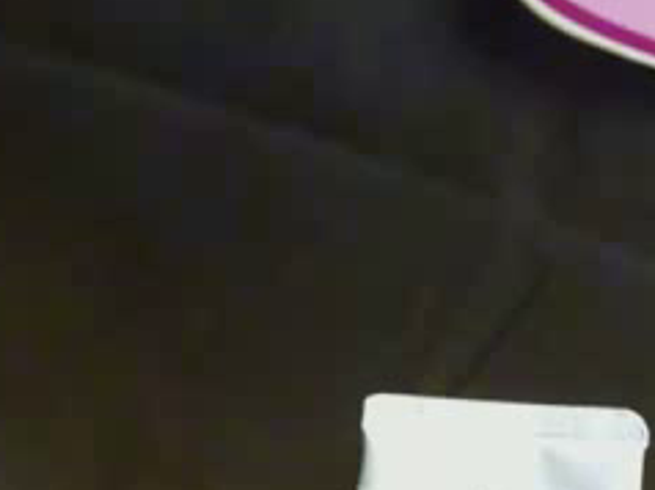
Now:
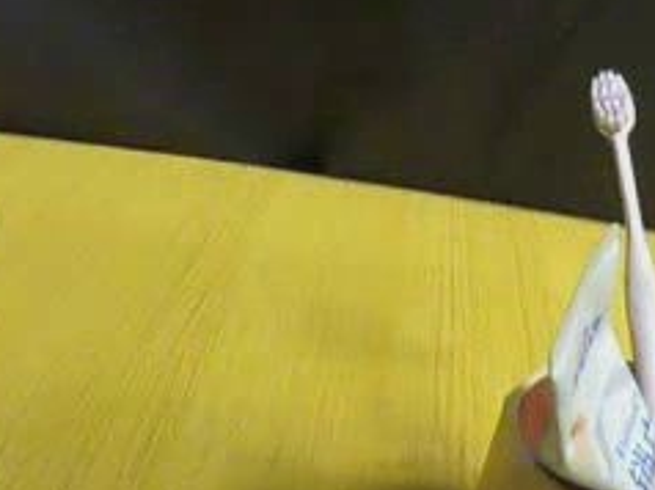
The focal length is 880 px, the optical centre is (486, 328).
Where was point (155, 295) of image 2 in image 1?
out of view
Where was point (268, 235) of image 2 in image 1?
out of view
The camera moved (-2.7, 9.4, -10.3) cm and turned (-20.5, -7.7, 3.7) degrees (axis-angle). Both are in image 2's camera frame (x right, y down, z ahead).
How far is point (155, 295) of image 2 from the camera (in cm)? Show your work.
Match in image 1: out of view, so can't triangulate
Depth by eye ≈ 39.6 cm
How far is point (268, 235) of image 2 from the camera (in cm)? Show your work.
Match in image 1: out of view, so can't triangulate
Depth by eye ≈ 47.2 cm
